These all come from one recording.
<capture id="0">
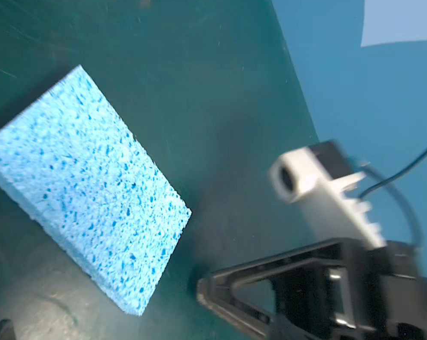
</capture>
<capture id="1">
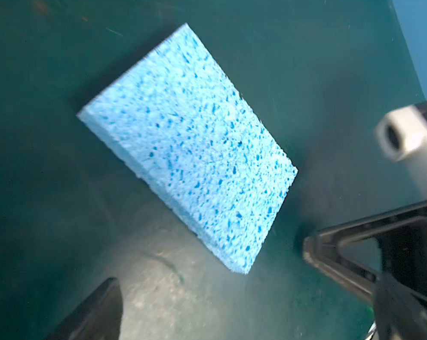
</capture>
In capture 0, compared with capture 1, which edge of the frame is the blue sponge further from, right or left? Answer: right
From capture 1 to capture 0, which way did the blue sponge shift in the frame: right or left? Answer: left
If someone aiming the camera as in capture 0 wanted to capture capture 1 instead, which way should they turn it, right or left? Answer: left
